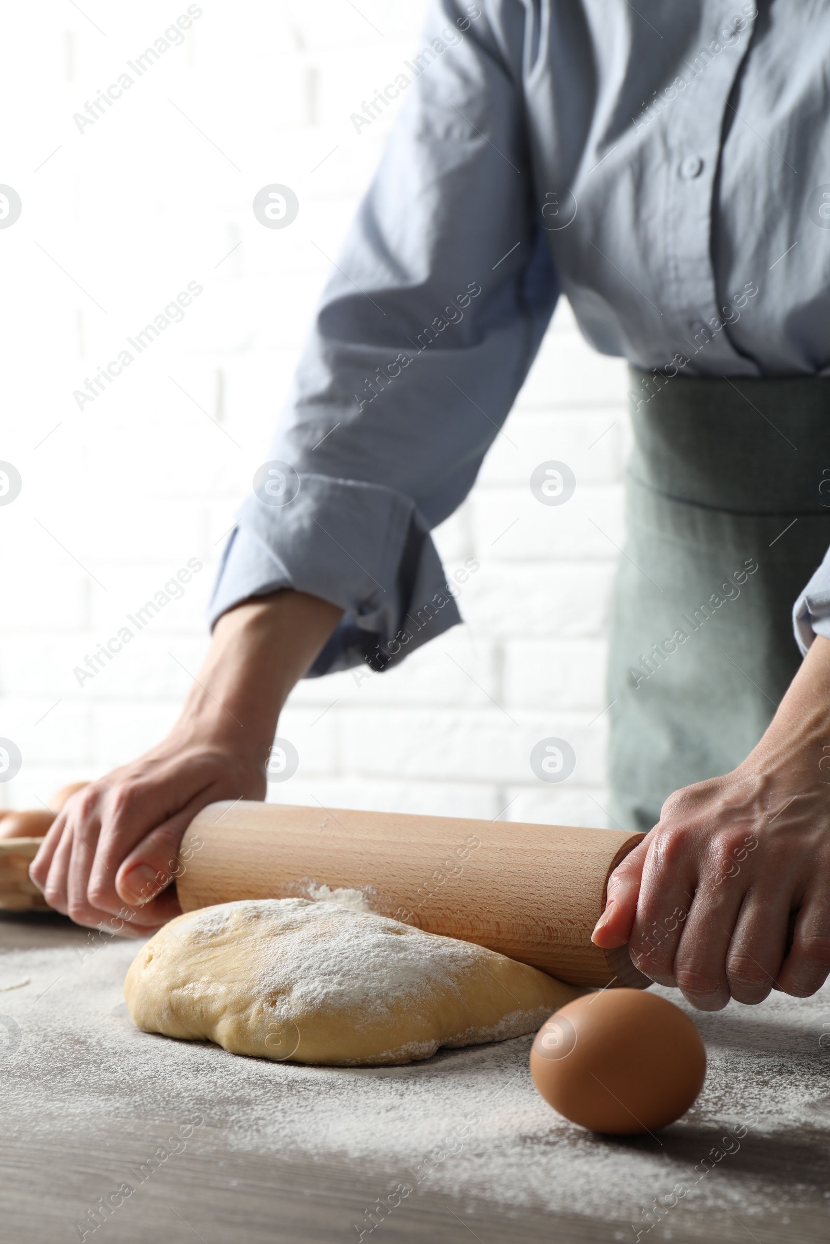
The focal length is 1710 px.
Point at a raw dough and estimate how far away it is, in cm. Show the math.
Pixel: (330, 984)
Opposite edges: (128, 973), (584, 992)
Span in pixels = √((584 - 128)² + (992 - 973)²) = 456 px
True span ≈ 18.4 cm
Distance = focal length · true span / span in pixels = 1710 · 18.4 / 456 = 69.0 cm
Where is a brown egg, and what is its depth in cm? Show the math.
Pixel: (619, 1061)
Opposite edges: (530, 1058), (704, 1065)
Span in pixels = √((704 - 530)² + (1065 - 1058)²) = 174 px
True span ≈ 6.1 cm
Distance = focal length · true span / span in pixels = 1710 · 6.1 / 174 = 59.9 cm
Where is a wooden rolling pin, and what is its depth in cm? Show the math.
Pixel: (423, 875)
Opposite edges: (184, 837), (603, 905)
Span in pixels = √((603 - 184)² + (905 - 837)²) = 424 px
True span ≈ 18.2 cm
Distance = focal length · true span / span in pixels = 1710 · 18.2 / 424 = 73.4 cm
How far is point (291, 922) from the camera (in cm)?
71.8
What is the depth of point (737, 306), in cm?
86.8
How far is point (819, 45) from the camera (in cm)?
83.3
